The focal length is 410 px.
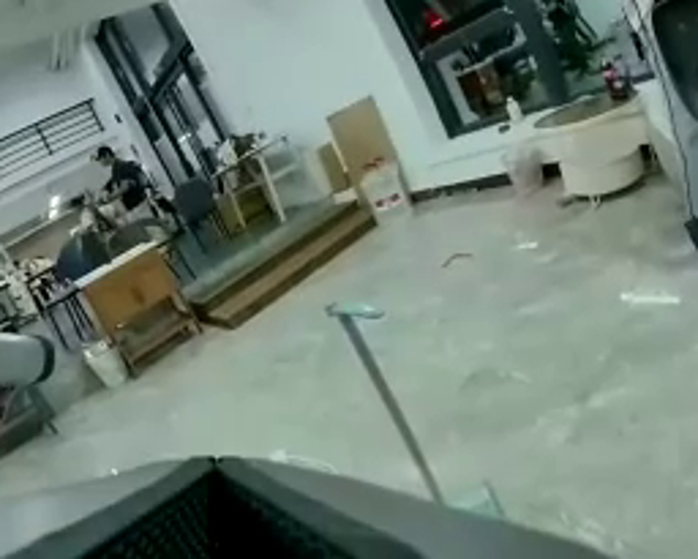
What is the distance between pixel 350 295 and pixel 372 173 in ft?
3.815

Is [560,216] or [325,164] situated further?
[325,164]

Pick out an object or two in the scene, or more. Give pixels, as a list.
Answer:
- slim handle (391, 385)

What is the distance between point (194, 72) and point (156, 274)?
3810 millimetres

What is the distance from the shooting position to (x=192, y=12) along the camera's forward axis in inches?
152.38

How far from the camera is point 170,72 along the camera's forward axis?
5.100m

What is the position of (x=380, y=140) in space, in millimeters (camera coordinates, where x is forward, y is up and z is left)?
(3441, 1157, -295)

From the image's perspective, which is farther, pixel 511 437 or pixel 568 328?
pixel 568 328

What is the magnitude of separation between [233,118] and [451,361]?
4110 millimetres

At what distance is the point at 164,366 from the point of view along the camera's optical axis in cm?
246.4

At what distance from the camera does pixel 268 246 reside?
338.3cm

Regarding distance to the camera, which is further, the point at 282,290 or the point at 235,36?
the point at 235,36

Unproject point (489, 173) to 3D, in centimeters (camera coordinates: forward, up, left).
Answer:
(297.2, 73.9, -102.1)

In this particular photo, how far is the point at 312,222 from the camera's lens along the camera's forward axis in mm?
3574

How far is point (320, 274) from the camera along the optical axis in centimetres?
294.1

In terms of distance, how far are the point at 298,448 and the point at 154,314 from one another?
2000mm

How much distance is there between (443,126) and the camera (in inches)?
130.40

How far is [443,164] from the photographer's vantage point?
3196 millimetres
